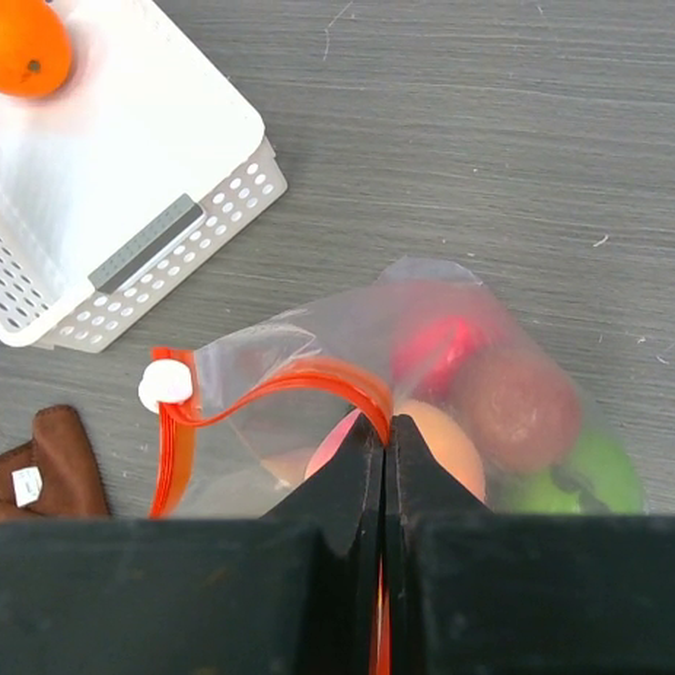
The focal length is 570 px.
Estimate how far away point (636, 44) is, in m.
0.41
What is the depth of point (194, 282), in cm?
42.6
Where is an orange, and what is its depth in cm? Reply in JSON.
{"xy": [10, 43], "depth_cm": 41.9}
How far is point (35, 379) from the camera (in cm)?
42.8
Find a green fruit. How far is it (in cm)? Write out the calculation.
Location: (597, 459)
Endpoints: (592, 493), (626, 455)
Size in the image = sqrt((626 - 592)^2 + (493 - 455)^2) = 51 px
Physical size ≈ 3.2 cm
Distance from the camera = focal length * physical size / size in the image = 570 * 3.2 / 51 = 35.8 cm
